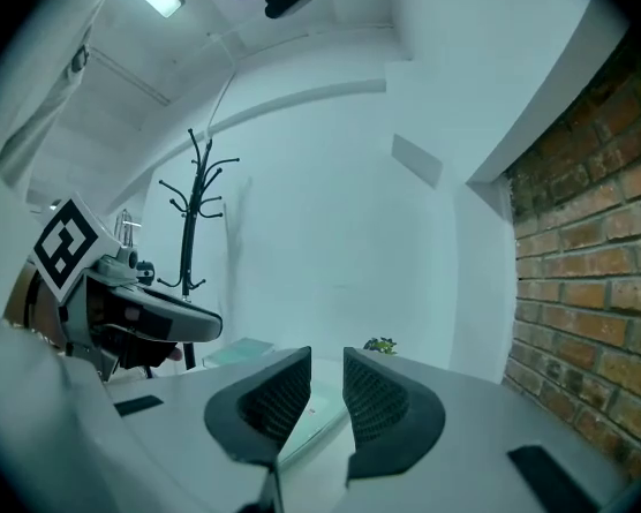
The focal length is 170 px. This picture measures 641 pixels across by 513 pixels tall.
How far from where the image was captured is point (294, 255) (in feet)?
2.46

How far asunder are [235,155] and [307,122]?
0.49m

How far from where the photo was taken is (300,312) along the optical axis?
0.71 meters

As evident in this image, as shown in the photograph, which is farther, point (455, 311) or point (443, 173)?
point (443, 173)

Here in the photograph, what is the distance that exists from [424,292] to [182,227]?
1.46 m

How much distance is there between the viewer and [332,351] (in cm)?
64.4

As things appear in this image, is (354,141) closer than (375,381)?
No

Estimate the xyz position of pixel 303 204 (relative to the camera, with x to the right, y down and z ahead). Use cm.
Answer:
(-7.6, -23.4, 76.7)

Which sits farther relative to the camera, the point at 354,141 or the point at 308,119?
the point at 308,119

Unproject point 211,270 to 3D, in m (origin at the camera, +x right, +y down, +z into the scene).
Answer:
(-0.614, 0.074, 0.894)

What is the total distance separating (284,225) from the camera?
78.3cm

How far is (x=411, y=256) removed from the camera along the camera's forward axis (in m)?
0.60

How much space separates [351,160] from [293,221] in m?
0.38

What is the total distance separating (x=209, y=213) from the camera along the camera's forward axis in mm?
957

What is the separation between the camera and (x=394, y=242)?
2.066 feet

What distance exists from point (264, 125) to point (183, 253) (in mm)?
885

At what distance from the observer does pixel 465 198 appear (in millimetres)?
433

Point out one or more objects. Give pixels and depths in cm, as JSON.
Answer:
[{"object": "folder", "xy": [313, 417], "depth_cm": 29.0}]
